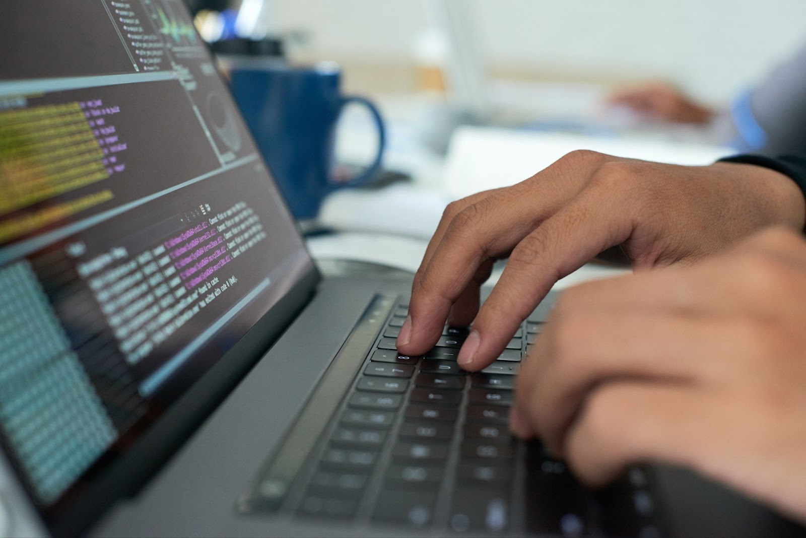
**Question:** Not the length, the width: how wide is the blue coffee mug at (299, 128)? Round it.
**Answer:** 0.08 metres

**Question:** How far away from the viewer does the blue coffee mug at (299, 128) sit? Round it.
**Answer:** 0.59 metres

